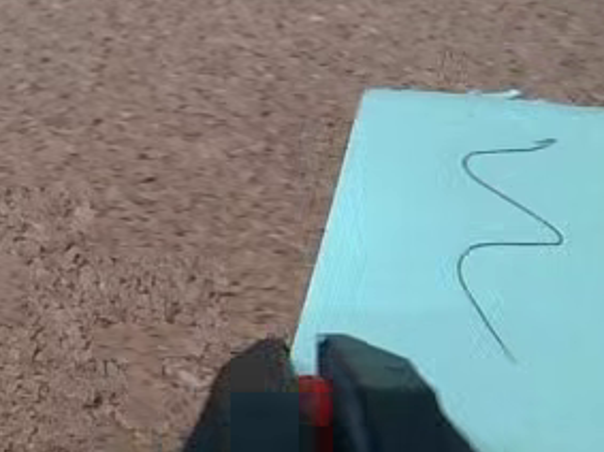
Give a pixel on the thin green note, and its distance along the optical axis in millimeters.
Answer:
(570,312), 118 millimeters

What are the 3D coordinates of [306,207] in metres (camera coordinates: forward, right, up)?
(0.128, 0.000, 0.003)

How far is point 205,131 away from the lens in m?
0.137

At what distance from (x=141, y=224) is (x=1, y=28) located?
0.055 metres

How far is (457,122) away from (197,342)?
59 millimetres

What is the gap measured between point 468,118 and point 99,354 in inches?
2.85

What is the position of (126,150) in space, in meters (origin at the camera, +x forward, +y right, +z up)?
(0.133, -0.028, 0.012)

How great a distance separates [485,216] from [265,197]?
1.29 inches

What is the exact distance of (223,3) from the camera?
0.160m

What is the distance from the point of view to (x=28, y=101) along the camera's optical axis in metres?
0.139

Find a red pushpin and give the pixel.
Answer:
(308, 404)

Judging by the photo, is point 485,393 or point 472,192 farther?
point 472,192

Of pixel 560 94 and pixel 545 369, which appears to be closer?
pixel 545 369

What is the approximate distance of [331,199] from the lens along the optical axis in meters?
0.129

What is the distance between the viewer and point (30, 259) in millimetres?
118

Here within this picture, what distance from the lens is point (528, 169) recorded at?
13.5 cm

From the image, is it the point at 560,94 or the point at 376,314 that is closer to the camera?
the point at 376,314

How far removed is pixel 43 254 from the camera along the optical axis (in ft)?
0.389

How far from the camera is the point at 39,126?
5.32 inches
